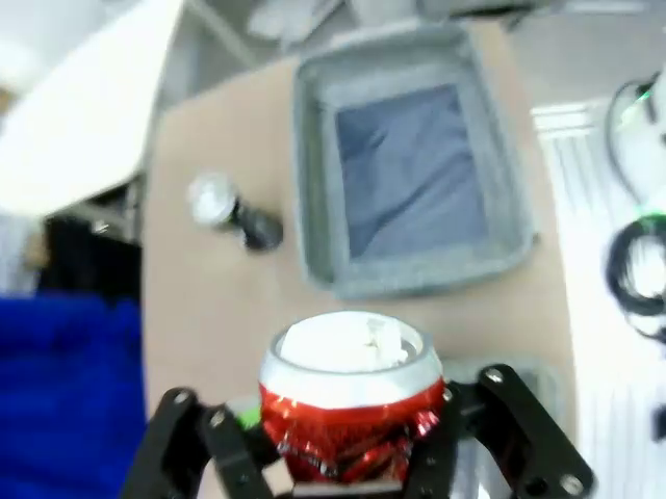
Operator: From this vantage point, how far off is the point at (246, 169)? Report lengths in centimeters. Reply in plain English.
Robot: The point at (246, 169) appears at a camera distance of 52.4 centimeters.
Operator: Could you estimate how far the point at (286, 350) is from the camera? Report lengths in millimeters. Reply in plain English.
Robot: Seen from the camera, the point at (286, 350) lies at a depth of 108 millimeters.
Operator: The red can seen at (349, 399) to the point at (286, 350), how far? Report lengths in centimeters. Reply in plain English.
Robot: Between the red can seen at (349, 399) and the point at (286, 350), the distance is 2.6 centimeters.
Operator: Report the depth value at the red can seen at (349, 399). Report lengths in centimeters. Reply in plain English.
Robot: The range from the camera to the red can seen at (349, 399) is 9.0 centimeters.
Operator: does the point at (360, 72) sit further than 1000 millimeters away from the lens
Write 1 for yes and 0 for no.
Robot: 0
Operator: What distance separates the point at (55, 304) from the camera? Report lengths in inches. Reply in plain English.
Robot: From the viewpoint of this photo, the point at (55, 304) is 21.3 inches away.
